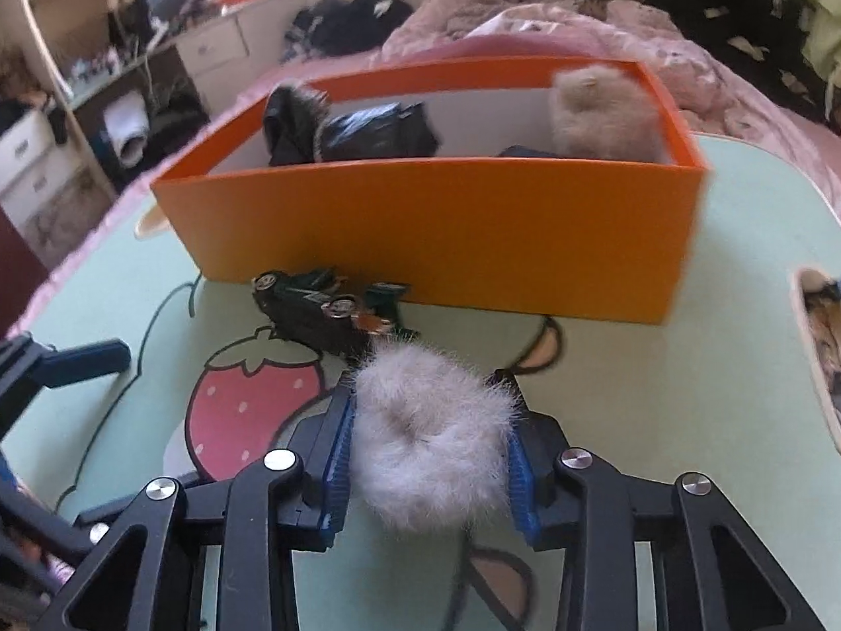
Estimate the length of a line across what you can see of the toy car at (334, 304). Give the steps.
Physical span ≈ 3.0 cm
Opposite edges: (324, 351), (341, 278)
Span in pixels = √((341 - 324)² + (351 - 278)²) = 75 px
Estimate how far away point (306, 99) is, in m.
0.169
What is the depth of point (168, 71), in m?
1.391
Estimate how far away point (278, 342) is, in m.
0.167
